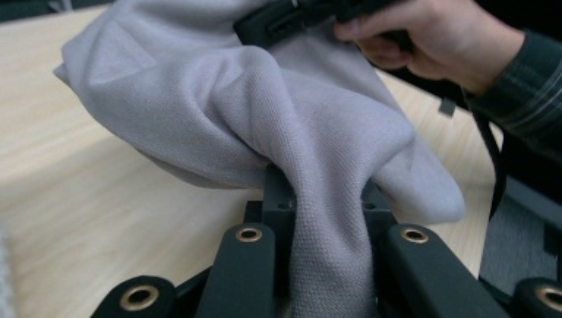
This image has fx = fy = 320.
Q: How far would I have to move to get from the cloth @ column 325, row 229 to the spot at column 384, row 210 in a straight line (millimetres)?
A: 16
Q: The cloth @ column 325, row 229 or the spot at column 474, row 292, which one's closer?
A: spot at column 474, row 292
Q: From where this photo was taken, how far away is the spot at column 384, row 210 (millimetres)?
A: 79
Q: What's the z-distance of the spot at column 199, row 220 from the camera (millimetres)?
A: 255
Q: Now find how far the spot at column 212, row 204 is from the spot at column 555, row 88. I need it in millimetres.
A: 269
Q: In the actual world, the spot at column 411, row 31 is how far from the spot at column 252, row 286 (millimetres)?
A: 208
